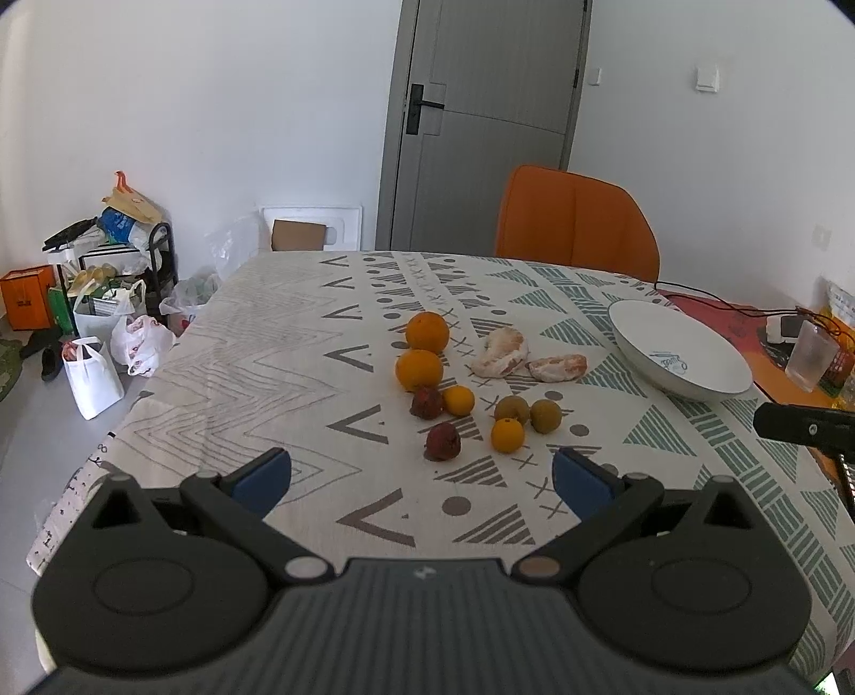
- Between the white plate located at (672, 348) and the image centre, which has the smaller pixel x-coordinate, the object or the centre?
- the centre
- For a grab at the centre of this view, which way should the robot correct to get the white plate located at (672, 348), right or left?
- right
